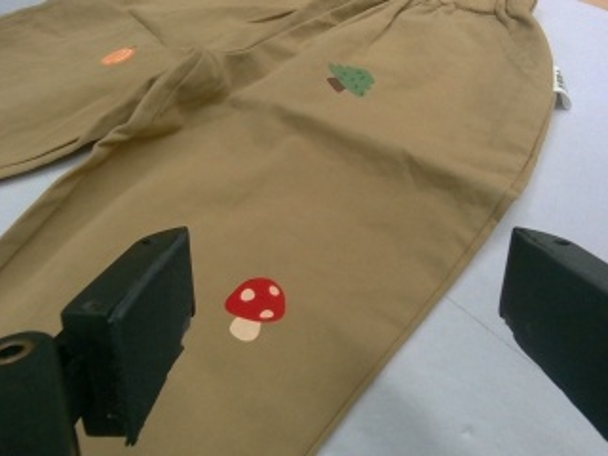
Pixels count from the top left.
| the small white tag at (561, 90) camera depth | 9.9in |
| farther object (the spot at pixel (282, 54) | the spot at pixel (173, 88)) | the spot at pixel (282, 54) |
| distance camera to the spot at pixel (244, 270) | 7.0in |
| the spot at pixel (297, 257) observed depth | 7.2in |
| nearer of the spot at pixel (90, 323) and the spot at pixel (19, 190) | the spot at pixel (90, 323) |
